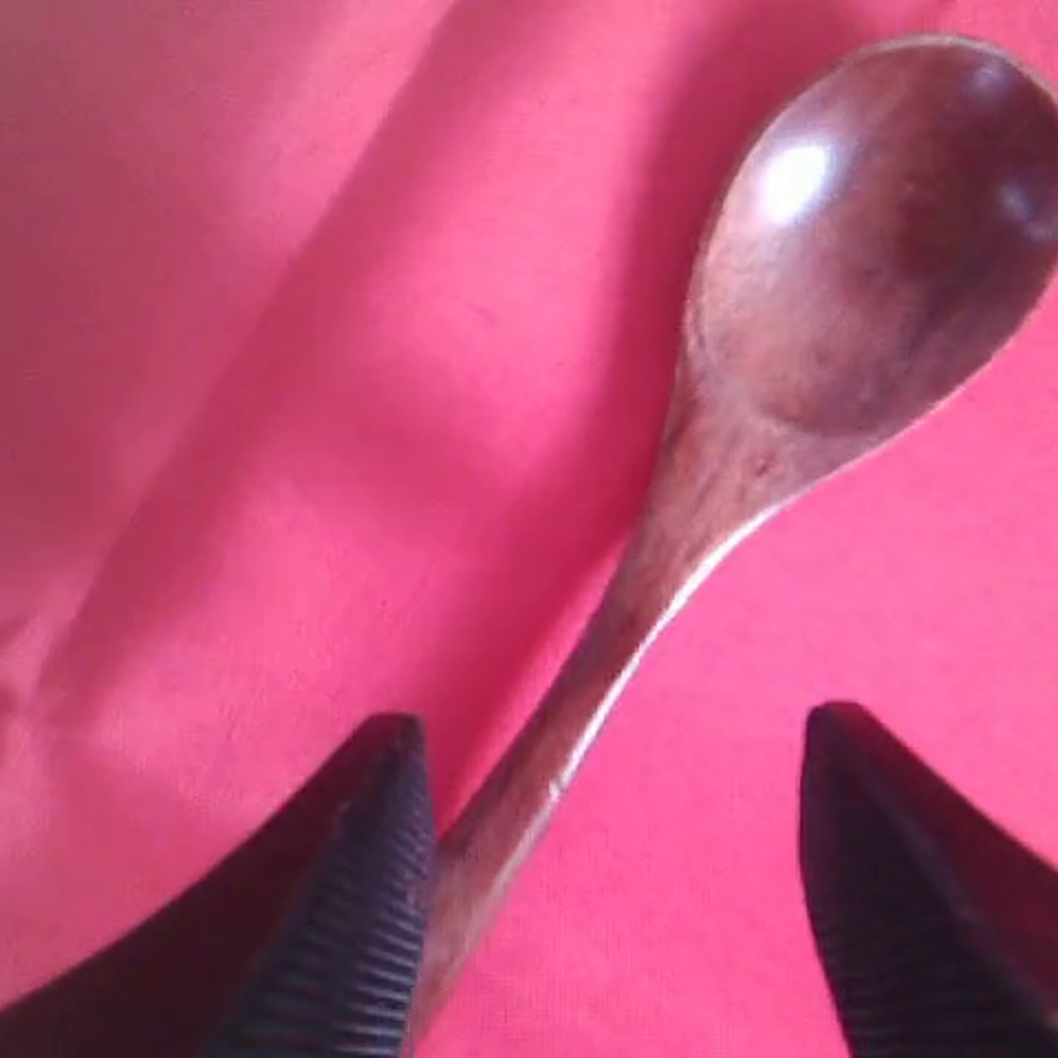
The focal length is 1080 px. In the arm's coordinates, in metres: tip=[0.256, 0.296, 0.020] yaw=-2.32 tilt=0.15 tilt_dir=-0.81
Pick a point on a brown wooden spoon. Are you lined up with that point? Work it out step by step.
Brown wooden spoon: pixel (869, 245)
Where the gripper would land: (607, 719)
Offset right in the image ≈ 0.033 m
Offset up in the image ≈ 0.060 m
Image right, in the arm's axes = (cos(yaw), sin(yaw)) = (cos(-2.32), sin(-2.32)) = (-0.681, -0.732)
Image up, in the arm's axes = (-sin(yaw), cos(yaw)) = (0.732, -0.681)
Move = offset right · image right + offset up · image up = 0.033 · (-0.681, -0.732) + 0.060 · (0.732, -0.681) = (0.021, -0.065) m
Goal = tip + move = (0.256, 0.296) + (0.021, -0.065) = (0.277, 0.231) m
Distance to move = √(0.021² + (-0.065)²) = 0.068 m
Lined up (within 0.02 m)? 0.068 ≥ 0.02, so no
